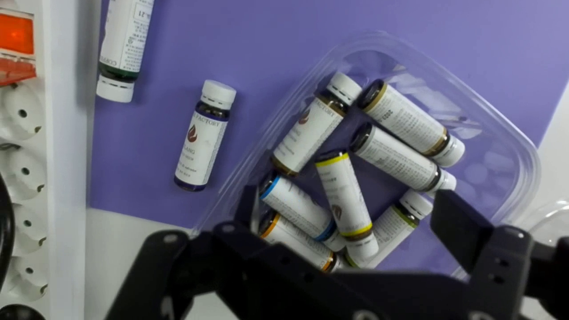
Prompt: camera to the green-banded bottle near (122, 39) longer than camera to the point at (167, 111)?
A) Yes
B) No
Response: B

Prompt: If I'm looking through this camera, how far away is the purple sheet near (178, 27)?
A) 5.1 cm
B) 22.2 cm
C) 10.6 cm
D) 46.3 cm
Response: B

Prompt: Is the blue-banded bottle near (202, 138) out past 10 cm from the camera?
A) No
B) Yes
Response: B

